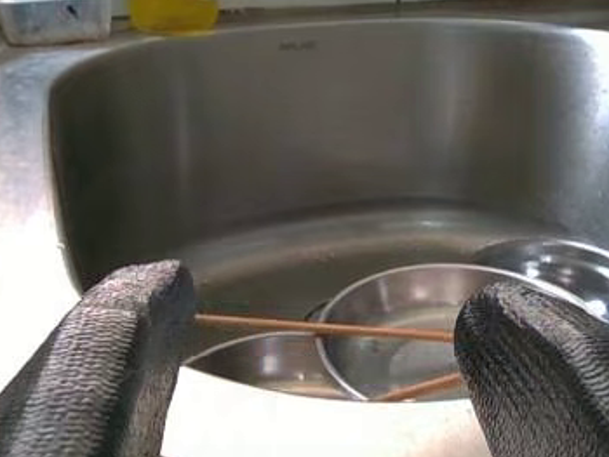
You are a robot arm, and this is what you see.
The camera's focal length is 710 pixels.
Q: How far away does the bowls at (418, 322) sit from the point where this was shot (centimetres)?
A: ~47.4 cm
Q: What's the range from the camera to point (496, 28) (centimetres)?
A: ~59.5 cm
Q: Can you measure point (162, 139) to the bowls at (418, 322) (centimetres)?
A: ~23.1 cm
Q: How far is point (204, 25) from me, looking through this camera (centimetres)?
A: ~54.7 cm
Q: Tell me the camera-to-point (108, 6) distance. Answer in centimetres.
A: ~50.0 cm
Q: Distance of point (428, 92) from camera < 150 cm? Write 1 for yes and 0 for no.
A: 1
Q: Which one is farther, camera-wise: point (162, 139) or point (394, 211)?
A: point (394, 211)
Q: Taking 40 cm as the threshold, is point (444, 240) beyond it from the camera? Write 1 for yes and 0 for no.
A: 1
